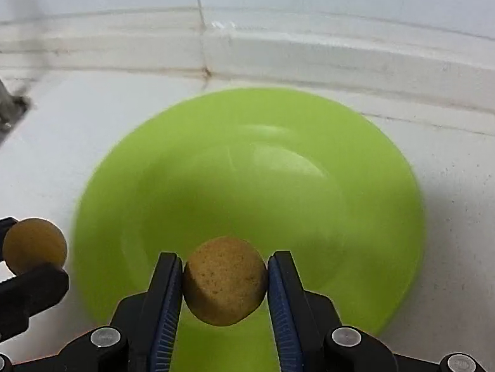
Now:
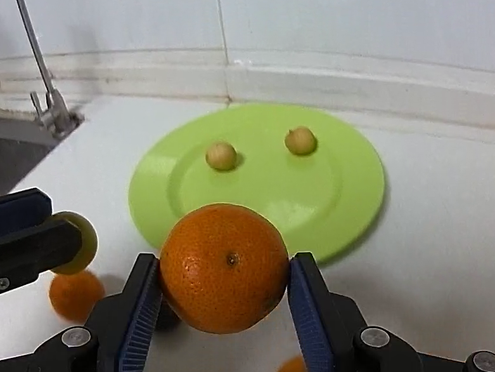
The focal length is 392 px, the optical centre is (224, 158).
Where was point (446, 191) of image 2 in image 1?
out of view
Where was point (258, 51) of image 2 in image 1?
[245, 12]
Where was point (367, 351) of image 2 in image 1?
on the gripper
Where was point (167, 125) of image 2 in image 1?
[128, 115]
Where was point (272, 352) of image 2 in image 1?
out of view
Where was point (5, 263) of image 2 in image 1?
on the gripper
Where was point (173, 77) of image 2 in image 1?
[135, 47]
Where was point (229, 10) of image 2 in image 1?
out of view
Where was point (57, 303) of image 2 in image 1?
out of view
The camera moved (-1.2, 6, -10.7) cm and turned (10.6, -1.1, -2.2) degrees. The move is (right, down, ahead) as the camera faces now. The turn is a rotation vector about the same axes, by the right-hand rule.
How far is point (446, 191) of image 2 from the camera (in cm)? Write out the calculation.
In image 1: out of view, so can't triangulate
Depth by eye ≈ 30.4 cm
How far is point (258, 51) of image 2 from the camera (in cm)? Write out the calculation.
In image 1: (245, 12)
Lens distortion: too large to triangulate
Depth by eye ≈ 44.2 cm
